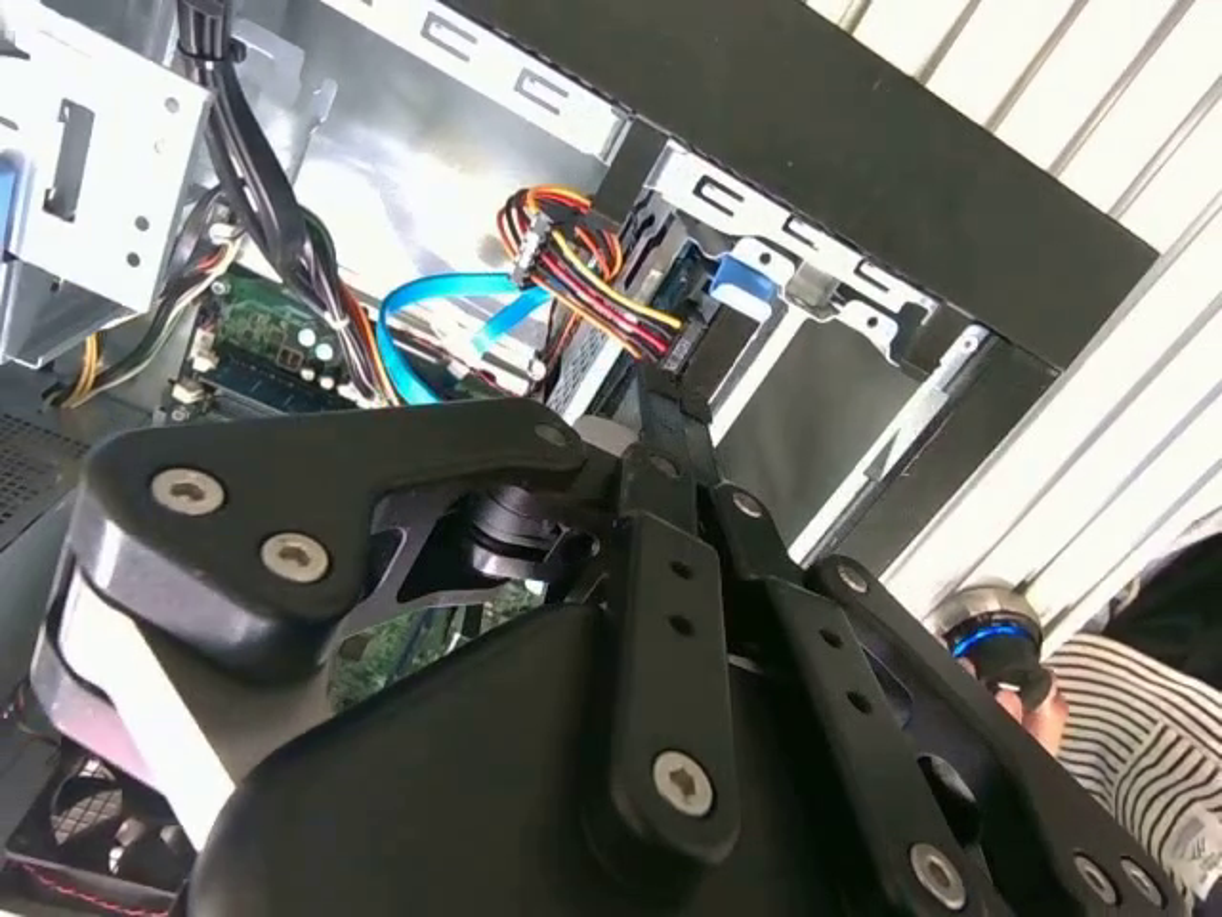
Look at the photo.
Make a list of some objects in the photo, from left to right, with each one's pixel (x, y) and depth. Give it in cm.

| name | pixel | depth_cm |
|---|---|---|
| black cooling fan | [94, 833] | 34.0 |
| black cable bundle | [193, 255] | 29.9 |
| black cable bundle | [252, 180] | 21.6 |
| green circuit board | [256, 318] | 34.6 |
| green circuit board | [379, 661] | 45.2 |
| multicolored cable bundle | [548, 232] | 20.1 |

